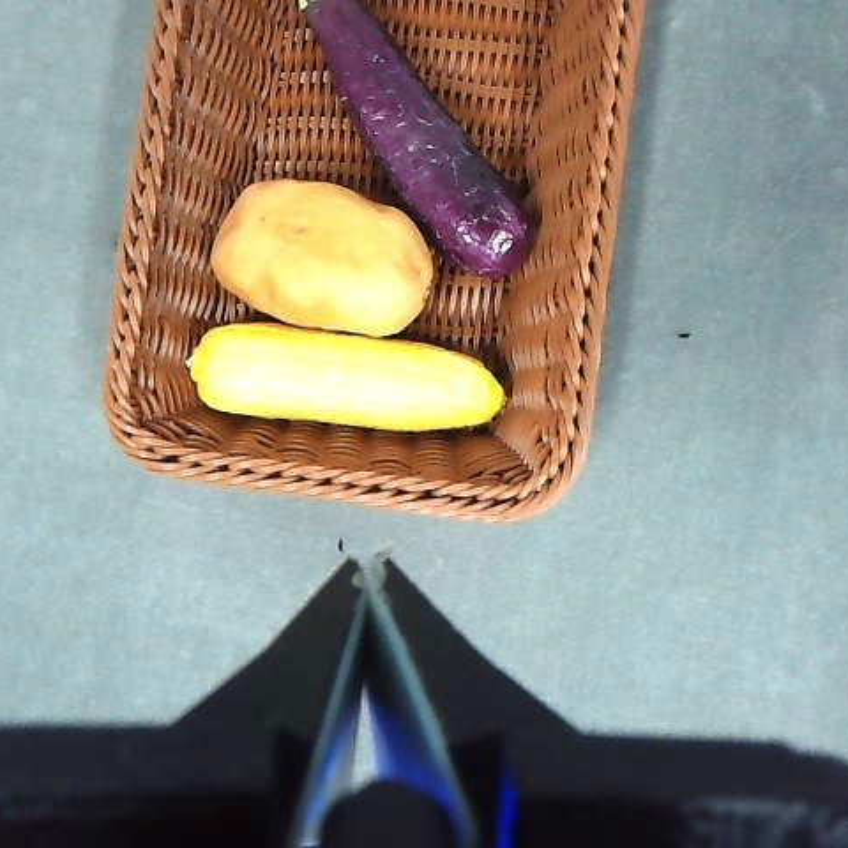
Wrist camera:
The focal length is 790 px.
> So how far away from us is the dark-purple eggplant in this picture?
0.33 m from the camera.
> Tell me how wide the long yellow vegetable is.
The long yellow vegetable: about 0.04 m.
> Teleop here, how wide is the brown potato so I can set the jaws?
About 0.06 m across.
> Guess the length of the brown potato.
That's around 0.09 m.
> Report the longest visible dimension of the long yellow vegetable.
0.13 m end to end.
